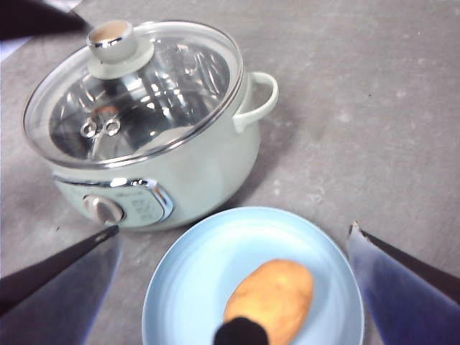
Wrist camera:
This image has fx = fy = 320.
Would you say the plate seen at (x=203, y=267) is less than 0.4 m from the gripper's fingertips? yes
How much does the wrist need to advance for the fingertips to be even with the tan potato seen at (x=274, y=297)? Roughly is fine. around 0.09 m
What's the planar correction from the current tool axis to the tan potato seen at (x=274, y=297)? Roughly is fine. 0.03 m right and 0.12 m down
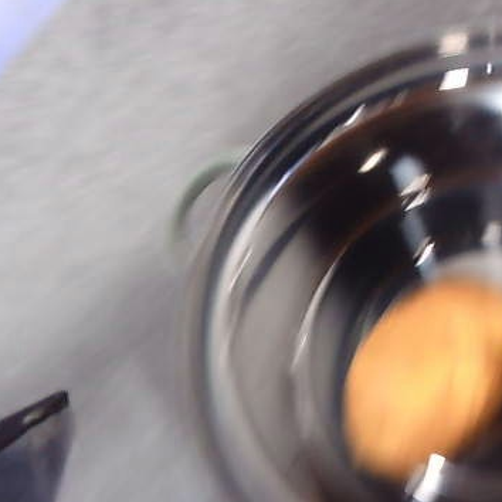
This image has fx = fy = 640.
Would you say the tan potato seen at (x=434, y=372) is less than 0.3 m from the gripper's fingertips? yes
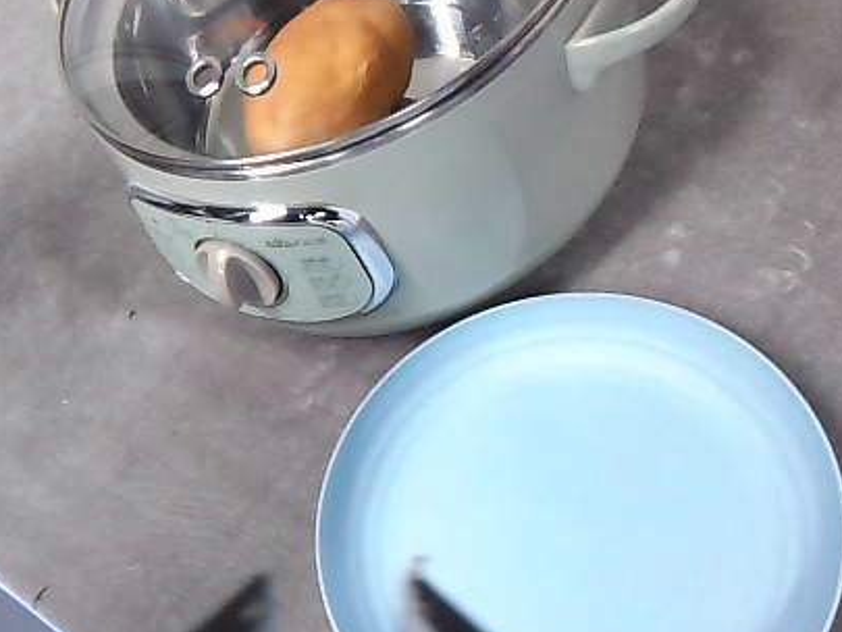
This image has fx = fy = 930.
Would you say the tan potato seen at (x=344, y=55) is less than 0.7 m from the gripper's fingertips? yes
